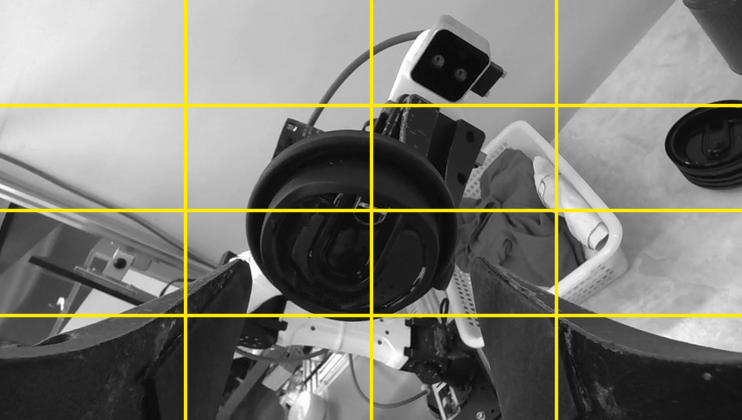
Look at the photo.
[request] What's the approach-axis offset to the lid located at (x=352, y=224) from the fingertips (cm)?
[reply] around 0.6 cm
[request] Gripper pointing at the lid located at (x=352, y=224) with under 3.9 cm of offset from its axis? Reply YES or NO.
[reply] YES
